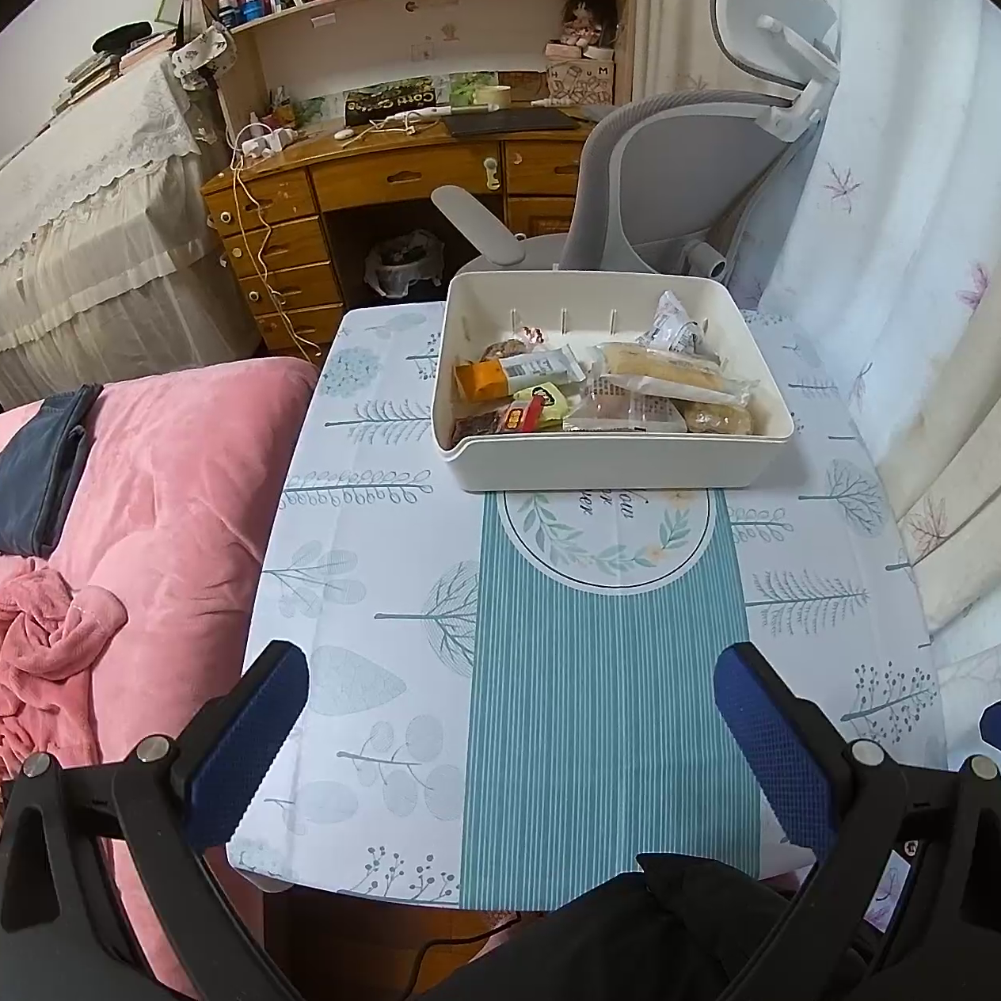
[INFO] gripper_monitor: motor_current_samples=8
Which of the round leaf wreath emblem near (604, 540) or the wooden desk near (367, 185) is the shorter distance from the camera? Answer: The round leaf wreath emblem sits closer.
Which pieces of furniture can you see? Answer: A covered table, a wooden desk, an office chair
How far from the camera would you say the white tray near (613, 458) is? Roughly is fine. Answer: The white tray near (613, 458) sits about 40 centimeters away.
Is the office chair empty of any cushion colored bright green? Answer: No green cushion is visible.
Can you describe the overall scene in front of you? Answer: I see a room with a cloth-covered table holding a white bin of packaged items. A wooden desk and a grey office chair stand behind it, with pink bedding on the left and pale floral curtains on the right. My two blue-padded gripper fingers reach in from the lower edge.
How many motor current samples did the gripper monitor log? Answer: The gripper monitor logged 8 motor current samples.
